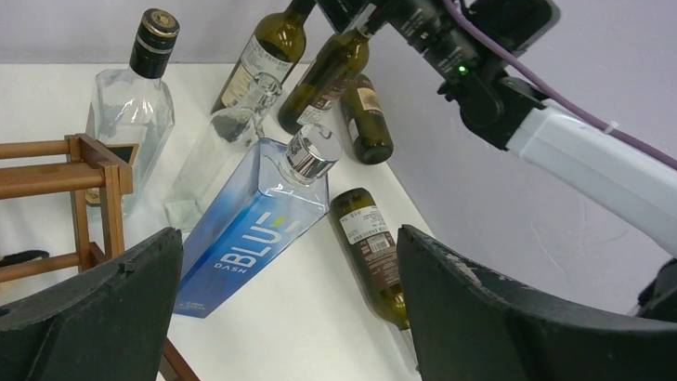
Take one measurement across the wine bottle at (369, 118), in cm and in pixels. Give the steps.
Physical size ≈ 7.3 cm
Opposite edges: (347, 126), (382, 114)
Size in the image = √((382 − 347)² + (126 − 114)²) = 37 px
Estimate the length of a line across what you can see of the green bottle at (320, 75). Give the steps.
Physical size ≈ 7.0 cm
Opposite edges: (309, 66), (342, 92)
Size in the image = √((342 − 309)² + (92 − 66)²) = 42 px
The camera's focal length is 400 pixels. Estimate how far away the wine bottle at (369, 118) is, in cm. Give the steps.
Distance from the camera = focal length × physical size ÷ size in the image = 400 × 7.3 ÷ 37 = 78.9 cm
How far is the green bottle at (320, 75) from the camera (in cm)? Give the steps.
Distance from the camera = focal length × physical size ÷ size in the image = 400 × 7.0 ÷ 42 = 66.7 cm
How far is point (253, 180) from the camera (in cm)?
29.1
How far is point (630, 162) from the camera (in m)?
0.345
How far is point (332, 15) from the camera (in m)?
0.444
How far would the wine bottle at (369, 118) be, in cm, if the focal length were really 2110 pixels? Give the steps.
Distance from the camera = focal length × physical size ÷ size in the image = 2110 × 7.3 ÷ 37 = 416.3 cm
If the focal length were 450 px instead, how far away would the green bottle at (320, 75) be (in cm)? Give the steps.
Distance from the camera = focal length × physical size ÷ size in the image = 450 × 7.0 ÷ 42 = 75.0 cm
